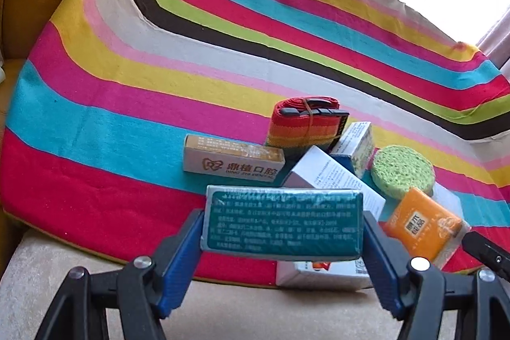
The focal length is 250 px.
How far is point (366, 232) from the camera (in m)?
0.10
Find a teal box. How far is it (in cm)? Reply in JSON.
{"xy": [283, 224], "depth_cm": 9.8}
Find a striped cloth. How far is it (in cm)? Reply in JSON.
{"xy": [115, 120], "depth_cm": 19.9}
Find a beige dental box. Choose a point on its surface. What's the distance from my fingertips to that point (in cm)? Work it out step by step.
Where the fingertips would meet: at (281, 212), depth ~ 13.1 cm
Beige dental box: at (232, 161), depth ~ 19.2 cm
Forward = object depth - fingertip depth = 19.2 - 13.1 = 6.1 cm
Right of the fingertips ~ -3.8 cm
Down from the fingertips ~ -2.4 cm
Straight-line distance = sqrt(forward**2 + right**2 + down**2) = sqrt(6.1**2 + (-3.8)**2 + (-2.4)**2) = 7.6 cm
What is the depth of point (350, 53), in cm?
49.1
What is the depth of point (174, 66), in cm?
27.3
